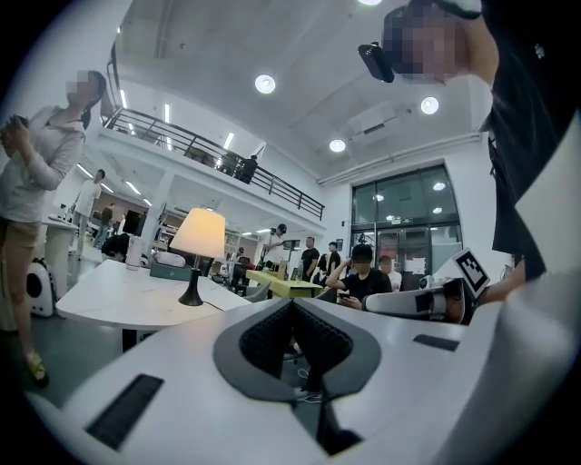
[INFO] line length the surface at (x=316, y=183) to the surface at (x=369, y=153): 2.44 m
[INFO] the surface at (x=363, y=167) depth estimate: 4.39 m
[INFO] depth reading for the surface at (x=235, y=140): 4.40 m
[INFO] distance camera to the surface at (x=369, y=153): 4.21 m
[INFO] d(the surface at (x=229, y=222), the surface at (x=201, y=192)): 1.21 m
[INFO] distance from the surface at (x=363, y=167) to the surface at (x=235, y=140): 4.83 m
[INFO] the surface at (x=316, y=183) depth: 5.78 m
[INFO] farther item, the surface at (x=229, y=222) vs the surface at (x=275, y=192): the surface at (x=275, y=192)
